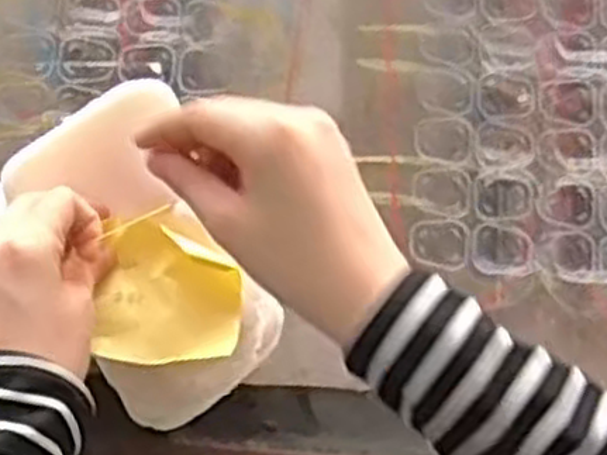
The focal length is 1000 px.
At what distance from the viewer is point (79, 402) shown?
1.408ft

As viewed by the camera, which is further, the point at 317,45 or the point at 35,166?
the point at 317,45

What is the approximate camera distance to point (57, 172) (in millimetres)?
504

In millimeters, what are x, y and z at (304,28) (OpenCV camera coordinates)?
(-1, -142, 736)

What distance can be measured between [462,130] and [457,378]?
34.5cm

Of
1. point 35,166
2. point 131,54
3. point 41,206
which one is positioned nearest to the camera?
point 41,206

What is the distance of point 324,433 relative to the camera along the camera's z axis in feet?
2.173

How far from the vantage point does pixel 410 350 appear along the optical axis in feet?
1.370

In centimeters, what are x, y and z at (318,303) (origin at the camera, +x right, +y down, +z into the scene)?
(0.6, 3.2, 41.8)

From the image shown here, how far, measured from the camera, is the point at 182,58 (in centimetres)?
71.8

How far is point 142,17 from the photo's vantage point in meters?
0.720

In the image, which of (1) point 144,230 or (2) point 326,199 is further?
(1) point 144,230

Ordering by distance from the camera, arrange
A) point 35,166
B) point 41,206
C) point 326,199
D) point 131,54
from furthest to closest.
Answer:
point 131,54
point 35,166
point 41,206
point 326,199

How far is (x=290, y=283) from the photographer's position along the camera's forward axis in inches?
16.52

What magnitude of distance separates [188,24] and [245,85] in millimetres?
60

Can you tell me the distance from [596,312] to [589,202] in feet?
0.255

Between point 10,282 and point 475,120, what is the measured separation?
404mm

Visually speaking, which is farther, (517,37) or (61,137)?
(517,37)

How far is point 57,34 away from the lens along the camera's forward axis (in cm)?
70.9

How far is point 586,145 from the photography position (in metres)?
0.740

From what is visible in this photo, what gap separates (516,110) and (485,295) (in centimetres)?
13.5

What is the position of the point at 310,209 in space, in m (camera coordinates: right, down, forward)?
(0.002, -0.007, 0.410)

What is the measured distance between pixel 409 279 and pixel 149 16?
37.8 centimetres
